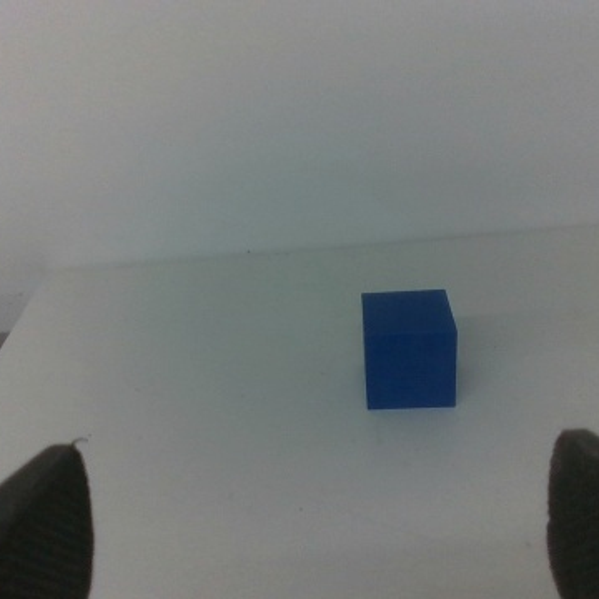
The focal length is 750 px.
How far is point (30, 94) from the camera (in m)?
0.575
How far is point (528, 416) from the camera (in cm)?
41.4
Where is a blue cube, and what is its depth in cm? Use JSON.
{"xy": [411, 326], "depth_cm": 40.4}
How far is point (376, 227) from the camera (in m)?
0.632
